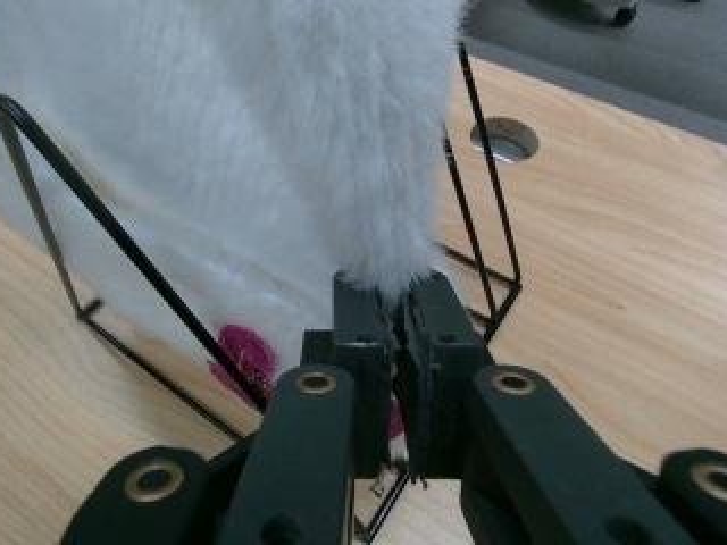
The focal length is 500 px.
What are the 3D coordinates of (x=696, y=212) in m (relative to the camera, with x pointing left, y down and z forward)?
(-0.216, -0.039, 0.328)

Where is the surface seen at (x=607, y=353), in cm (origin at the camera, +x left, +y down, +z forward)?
(-12.9, 4.3, 26.6)

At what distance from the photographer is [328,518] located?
1.81 inches

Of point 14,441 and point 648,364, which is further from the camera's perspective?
point 648,364

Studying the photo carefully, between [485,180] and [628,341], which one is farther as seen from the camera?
[485,180]

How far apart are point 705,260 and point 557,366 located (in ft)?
0.421

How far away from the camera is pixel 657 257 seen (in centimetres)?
30.5

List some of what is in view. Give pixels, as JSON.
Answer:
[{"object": "white fuzzy cloth", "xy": [239, 146]}]

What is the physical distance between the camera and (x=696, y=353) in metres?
0.268

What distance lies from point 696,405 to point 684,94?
4.827ft

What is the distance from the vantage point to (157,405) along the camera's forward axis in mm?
238

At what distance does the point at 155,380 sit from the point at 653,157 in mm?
357

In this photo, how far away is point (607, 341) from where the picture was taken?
270 millimetres

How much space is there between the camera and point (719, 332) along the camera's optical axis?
27.6 centimetres

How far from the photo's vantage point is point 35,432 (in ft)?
0.750

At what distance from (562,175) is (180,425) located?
0.936 ft

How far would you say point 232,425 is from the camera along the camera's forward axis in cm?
23.3

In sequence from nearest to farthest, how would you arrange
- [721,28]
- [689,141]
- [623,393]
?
1. [623,393]
2. [689,141]
3. [721,28]
